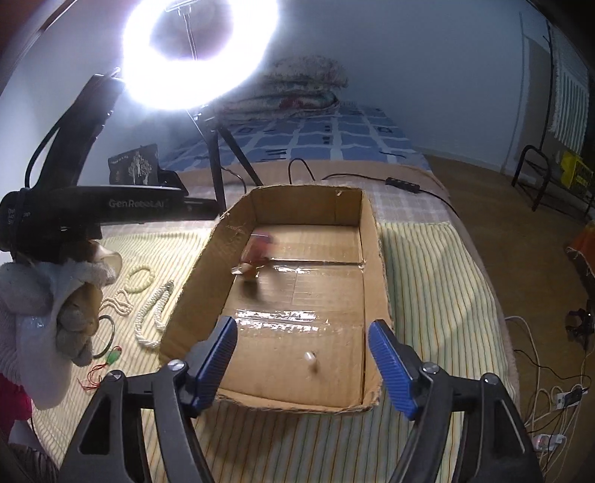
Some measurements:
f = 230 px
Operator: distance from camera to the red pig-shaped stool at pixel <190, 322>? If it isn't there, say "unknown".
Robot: unknown
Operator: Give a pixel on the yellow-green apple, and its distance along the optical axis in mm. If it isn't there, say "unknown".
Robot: unknown
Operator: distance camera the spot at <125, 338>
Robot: 217 mm
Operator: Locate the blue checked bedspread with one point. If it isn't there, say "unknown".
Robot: <336, 137>
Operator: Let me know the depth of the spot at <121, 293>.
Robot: 276 mm
